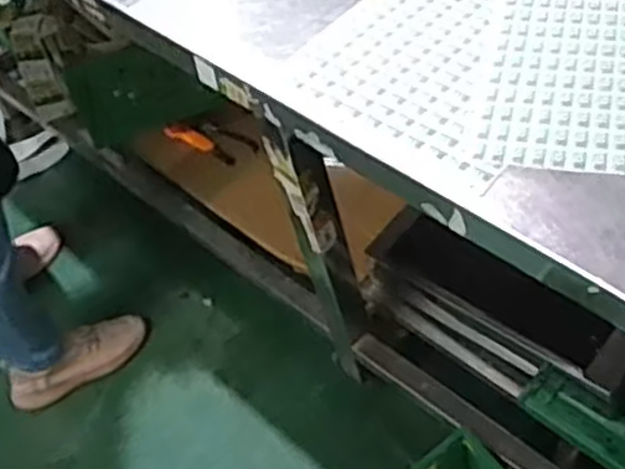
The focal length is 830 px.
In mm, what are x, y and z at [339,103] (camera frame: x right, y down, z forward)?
(30, -142, 893)

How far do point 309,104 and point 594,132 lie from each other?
30.6 cm

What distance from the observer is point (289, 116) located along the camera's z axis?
931 millimetres

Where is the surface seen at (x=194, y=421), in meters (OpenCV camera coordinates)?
(-0.203, 0.332, 1.602)

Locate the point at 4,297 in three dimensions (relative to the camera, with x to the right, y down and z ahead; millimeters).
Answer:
(-488, 95, 1474)

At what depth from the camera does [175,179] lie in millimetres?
1708

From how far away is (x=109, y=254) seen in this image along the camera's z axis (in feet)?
6.210

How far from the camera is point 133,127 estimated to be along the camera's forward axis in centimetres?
168.6

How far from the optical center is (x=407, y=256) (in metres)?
1.354

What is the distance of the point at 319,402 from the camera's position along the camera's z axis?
155.5 centimetres

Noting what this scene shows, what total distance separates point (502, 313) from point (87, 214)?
108.5cm

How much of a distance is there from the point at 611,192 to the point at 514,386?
2.016ft

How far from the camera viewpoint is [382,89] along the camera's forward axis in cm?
89.2

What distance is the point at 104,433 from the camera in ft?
5.323

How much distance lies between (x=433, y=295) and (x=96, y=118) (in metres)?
0.733

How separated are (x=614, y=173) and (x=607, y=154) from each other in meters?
0.025

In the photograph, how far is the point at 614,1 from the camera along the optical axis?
90.3cm

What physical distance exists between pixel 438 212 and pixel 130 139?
1.025m
